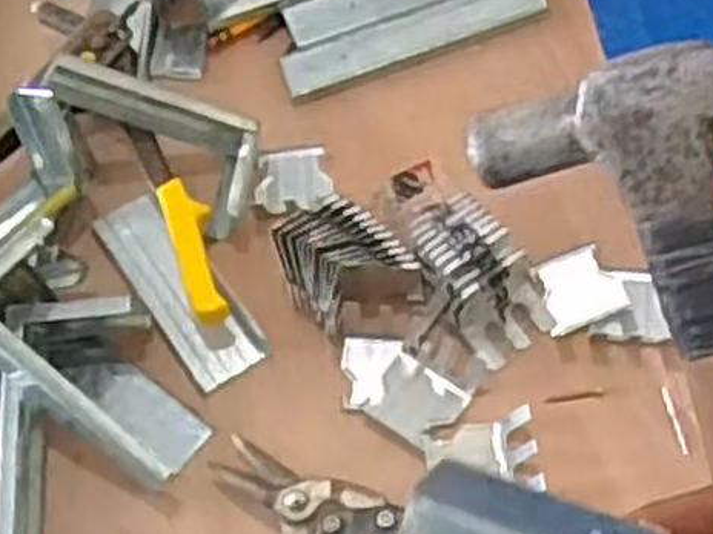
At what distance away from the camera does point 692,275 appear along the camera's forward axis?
0.291 m

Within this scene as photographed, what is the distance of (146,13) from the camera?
0.801 m

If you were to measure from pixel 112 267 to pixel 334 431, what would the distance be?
189 millimetres

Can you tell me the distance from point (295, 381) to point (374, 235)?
10.4 centimetres

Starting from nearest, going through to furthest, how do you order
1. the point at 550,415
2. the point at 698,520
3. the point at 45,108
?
the point at 698,520
the point at 550,415
the point at 45,108

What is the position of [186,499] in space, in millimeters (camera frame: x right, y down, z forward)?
(-102, 140, 670)

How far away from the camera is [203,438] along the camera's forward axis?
2.236 ft

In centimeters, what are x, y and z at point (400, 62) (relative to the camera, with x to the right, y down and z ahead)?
(3.1, -14.5, 78.8)

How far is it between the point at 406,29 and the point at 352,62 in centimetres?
4.7

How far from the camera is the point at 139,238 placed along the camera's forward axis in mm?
751

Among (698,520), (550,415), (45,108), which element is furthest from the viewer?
(45,108)

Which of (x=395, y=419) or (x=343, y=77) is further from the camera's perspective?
(x=343, y=77)

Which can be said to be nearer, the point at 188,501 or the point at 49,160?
the point at 188,501

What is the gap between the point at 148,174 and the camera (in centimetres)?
76.1

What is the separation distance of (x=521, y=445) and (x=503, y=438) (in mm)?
13

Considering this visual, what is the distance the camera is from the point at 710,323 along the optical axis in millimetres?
292

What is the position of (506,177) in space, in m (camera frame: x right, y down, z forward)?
(0.042, -0.025, 0.307)

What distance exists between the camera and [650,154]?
0.934 ft

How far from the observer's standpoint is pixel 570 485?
2.104ft

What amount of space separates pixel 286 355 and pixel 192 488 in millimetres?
100

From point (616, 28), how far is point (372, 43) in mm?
1187

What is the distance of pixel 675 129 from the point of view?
0.279 meters

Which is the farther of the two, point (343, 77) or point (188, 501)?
point (343, 77)
